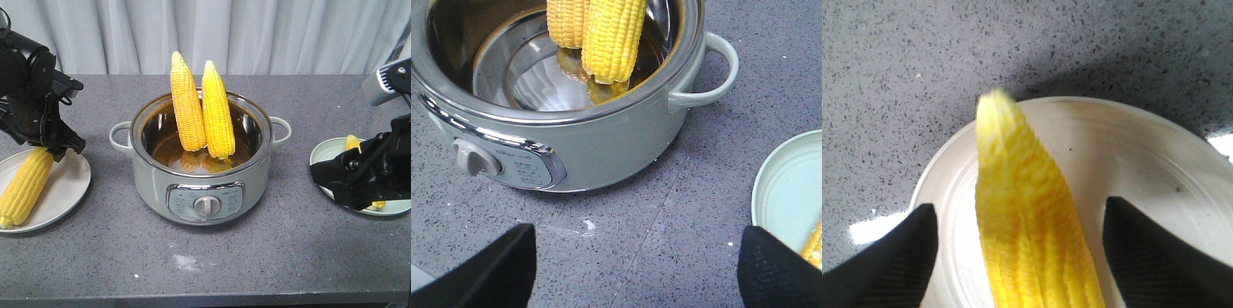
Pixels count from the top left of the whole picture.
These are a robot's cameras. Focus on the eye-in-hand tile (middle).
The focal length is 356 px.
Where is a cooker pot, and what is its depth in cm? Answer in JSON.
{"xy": [612, 144], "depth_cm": 27.0}
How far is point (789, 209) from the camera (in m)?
0.349
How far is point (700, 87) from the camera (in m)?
0.424
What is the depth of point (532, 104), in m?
0.360
